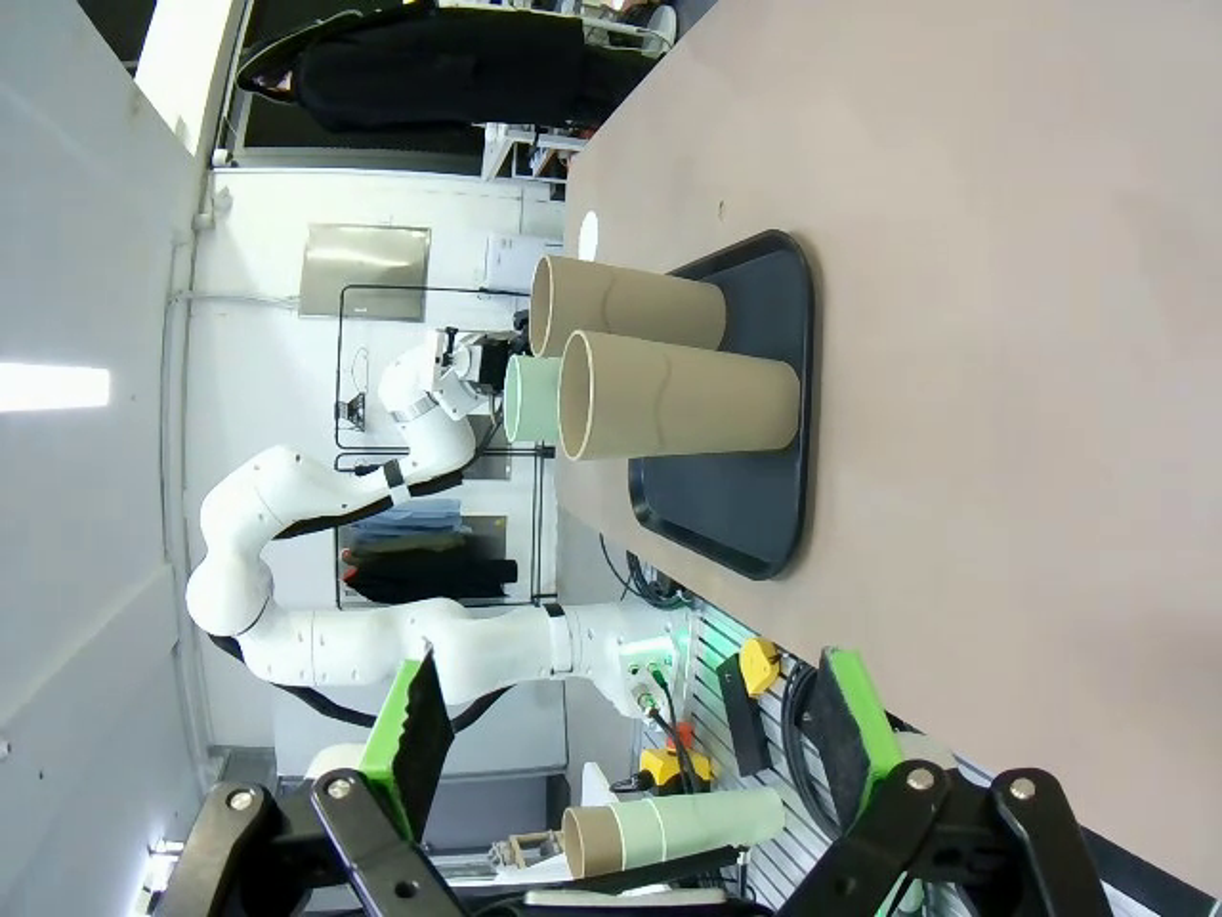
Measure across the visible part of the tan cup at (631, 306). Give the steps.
True span: about 16.9 cm
Endpoints: (531, 306), (724, 306)
Span in the image = 724 - 531 = 193 px
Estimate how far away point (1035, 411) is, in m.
0.286
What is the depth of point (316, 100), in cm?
209.0
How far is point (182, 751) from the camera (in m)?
3.565
